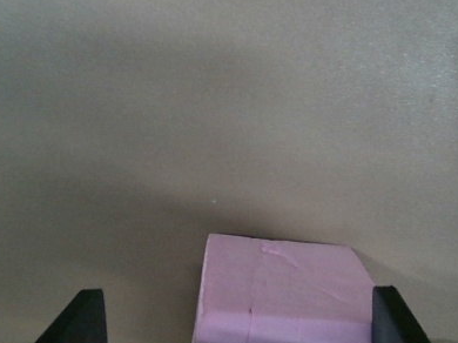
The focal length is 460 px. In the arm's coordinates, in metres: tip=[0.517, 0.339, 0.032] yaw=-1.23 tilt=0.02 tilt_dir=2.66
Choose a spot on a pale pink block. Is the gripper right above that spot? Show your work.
Pale pink block: at (283, 314)
Spot straight below the gripper: (239, 293)
Gap right in the image: about 0.015 m
Gap up in the image: about 0.004 m
Image right, in the arm's axes = (cos(yaw), sin(yaw)) = (cos(-1.23), sin(-1.23)) = (0.334, -0.942)
Image up, in the arm's axes = (-sin(yaw), cos(yaw)) = (0.942, 0.334)
Move = gap right * image right + gap up * image up = 0.015 * (0.334, -0.942) + 0.004 * (0.942, 0.334) = (0.009, -0.013) m
Goal = tip + move = (0.517, 0.339) + (0.009, -0.013) = (0.526, 0.326) m
Length of the move = sqrt(0.009^2 + (-0.013)^2) = 0.016 m
Lined up (within 0.02 m)? 0.016 < 0.02, so yes
